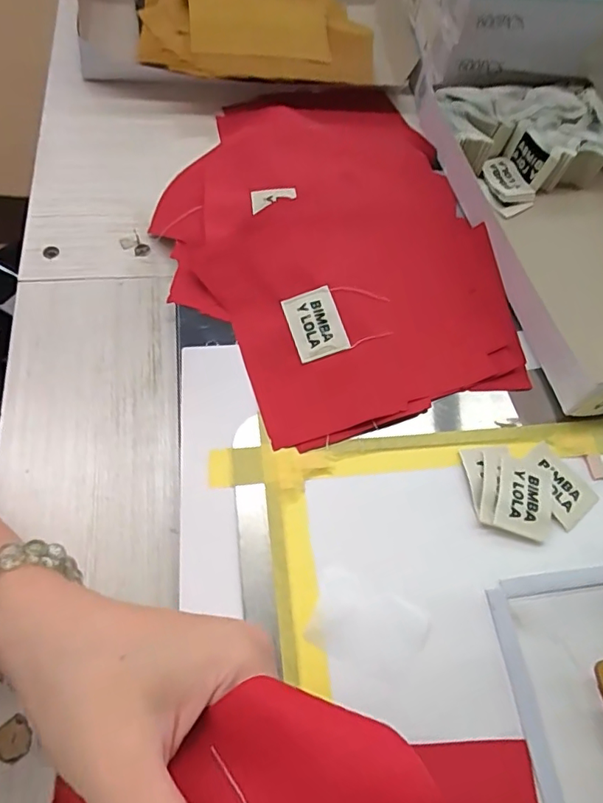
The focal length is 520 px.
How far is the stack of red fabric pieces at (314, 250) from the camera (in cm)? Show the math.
Endpoints: (276, 98), (370, 430)
Physical size ≈ 26.6 cm
Size in the image = √((370 - 276)² + (430 - 98)²) = 345 px
Distance = focal length × physical size / size in the image = 520 × 26.6 / 345 = 40.1 cm
